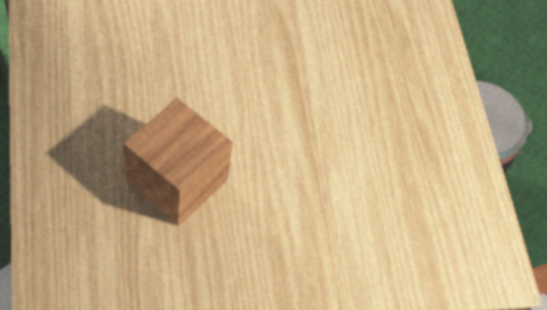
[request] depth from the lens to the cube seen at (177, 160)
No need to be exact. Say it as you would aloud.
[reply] Five hundred twenty-eight millimetres
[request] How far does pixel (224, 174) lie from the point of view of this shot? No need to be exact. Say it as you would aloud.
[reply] Five hundred sixty-two millimetres
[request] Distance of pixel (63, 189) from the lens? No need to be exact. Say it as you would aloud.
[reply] Five hundred fifty-eight millimetres
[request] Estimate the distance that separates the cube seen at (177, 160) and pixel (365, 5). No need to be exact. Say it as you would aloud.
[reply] One hundred ninety millimetres
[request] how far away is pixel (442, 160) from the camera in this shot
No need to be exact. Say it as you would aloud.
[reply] Five hundred ninety-four millimetres
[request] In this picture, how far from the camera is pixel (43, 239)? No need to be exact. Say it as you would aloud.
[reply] Five hundred forty-one millimetres
